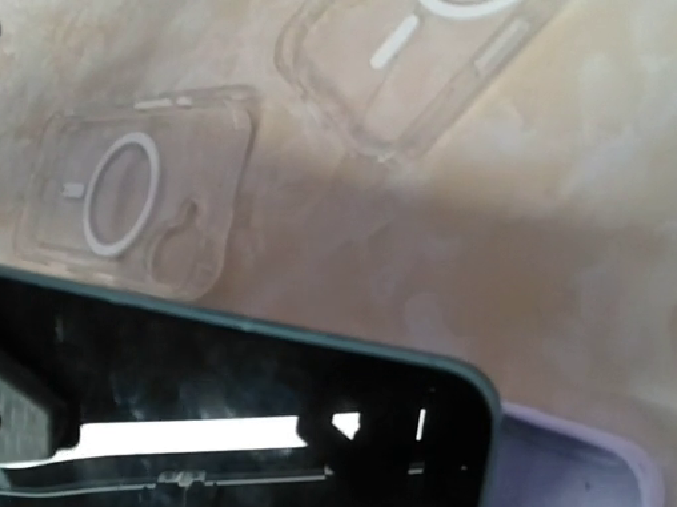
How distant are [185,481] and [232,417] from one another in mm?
21

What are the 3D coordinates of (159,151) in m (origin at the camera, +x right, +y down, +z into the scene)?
(-0.074, -0.043, 0.276)

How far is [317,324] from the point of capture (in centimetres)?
20.6

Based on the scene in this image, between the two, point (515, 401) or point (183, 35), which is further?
point (183, 35)

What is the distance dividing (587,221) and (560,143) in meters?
0.023

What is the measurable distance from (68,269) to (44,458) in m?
0.163

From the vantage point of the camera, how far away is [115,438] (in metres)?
0.153

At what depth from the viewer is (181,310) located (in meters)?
0.144

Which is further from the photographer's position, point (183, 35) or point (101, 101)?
point (101, 101)

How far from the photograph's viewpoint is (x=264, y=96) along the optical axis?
0.244 m

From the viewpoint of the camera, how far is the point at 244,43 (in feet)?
0.846

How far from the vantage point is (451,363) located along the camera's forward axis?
0.126 metres

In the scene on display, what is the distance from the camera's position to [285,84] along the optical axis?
0.238 meters

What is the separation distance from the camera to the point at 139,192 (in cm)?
27.8

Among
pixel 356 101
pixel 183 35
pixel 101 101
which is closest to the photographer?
pixel 356 101

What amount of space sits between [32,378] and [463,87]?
14.0cm

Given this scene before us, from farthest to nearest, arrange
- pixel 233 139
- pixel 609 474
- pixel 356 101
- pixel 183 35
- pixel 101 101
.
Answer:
pixel 101 101
pixel 183 35
pixel 233 139
pixel 356 101
pixel 609 474

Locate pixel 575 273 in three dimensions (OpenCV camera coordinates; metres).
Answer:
(0.058, 0.005, 0.161)

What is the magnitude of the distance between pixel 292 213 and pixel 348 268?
3.1 cm

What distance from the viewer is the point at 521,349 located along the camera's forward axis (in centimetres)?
16.5

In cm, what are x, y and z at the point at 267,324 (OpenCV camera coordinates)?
(-1.5, 1.4, 13.9)

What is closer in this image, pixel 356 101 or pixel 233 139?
pixel 356 101

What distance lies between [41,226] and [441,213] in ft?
0.740
